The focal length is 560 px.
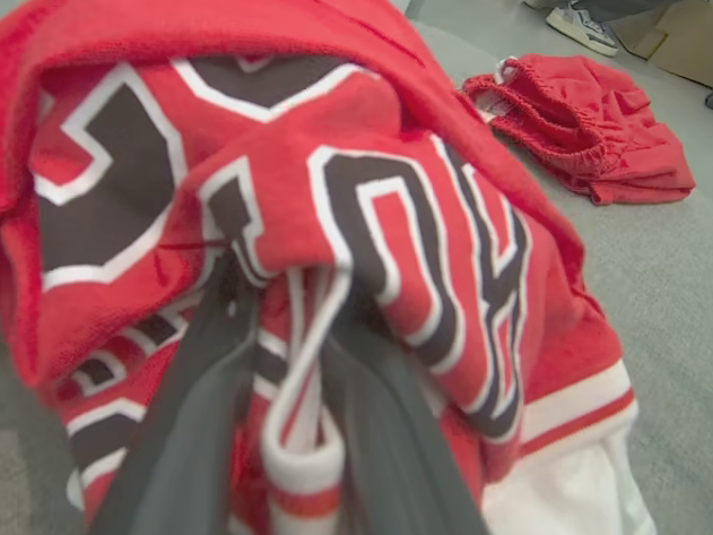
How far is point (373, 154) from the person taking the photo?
88 millimetres

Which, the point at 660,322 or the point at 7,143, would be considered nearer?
the point at 7,143

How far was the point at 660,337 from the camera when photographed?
32.8 cm

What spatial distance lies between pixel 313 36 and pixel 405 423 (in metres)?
0.065

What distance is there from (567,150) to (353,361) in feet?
1.208

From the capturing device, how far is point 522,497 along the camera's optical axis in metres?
0.169

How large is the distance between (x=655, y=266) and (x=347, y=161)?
1.173 ft

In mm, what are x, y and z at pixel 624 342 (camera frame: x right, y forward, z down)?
(135, 307, 37)

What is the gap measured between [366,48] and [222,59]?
0.091 feet

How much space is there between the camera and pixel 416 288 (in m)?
0.081

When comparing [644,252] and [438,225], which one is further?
[644,252]

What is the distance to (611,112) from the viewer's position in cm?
43.3

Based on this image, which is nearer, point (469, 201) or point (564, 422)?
point (469, 201)

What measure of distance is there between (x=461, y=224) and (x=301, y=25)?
0.045 meters

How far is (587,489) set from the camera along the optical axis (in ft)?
0.565

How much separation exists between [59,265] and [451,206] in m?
0.067

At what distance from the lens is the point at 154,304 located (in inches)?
3.53

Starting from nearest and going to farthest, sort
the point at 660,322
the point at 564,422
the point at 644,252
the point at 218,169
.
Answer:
the point at 218,169
the point at 564,422
the point at 660,322
the point at 644,252

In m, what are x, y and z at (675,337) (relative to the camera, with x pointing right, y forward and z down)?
(0.174, 0.335, 0.038)

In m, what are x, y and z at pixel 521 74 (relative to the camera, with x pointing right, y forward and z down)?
(0.119, 0.417, -0.142)

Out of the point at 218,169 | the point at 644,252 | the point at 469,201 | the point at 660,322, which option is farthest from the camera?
the point at 644,252

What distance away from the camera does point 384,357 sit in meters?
0.078

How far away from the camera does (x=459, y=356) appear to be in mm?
90
